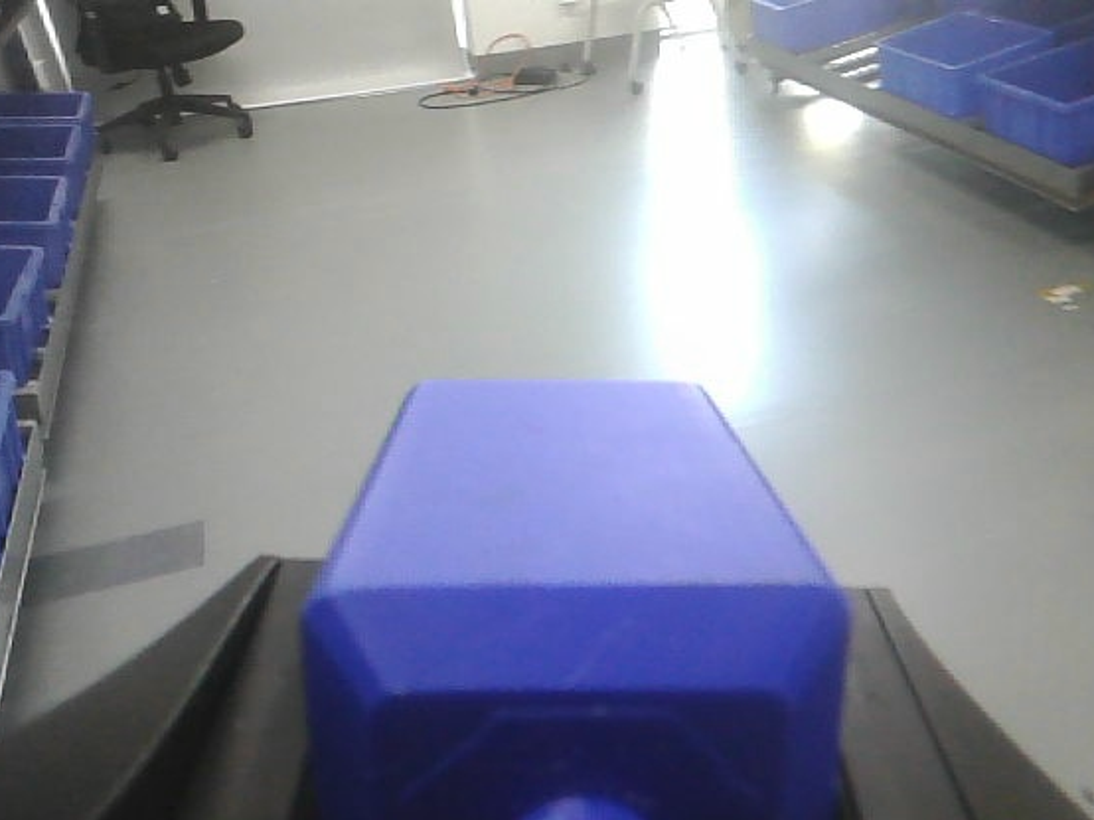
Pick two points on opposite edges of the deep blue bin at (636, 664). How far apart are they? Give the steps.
Real size ≈ 4.2 cm
Endpoints: (305, 664), (844, 664)
Apparent size = 844 - 305 = 539 px
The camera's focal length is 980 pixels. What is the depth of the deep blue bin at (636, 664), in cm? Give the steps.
Depth = focal length × real size / apparent size = 980 × 4.2 / 539 = 7.6 cm
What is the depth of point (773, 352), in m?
2.169
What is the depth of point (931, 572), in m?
1.552
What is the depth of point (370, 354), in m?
2.295
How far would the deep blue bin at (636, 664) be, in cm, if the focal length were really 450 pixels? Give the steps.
Depth = focal length × real size / apparent size = 450 × 4.2 / 539 = 3.5 cm
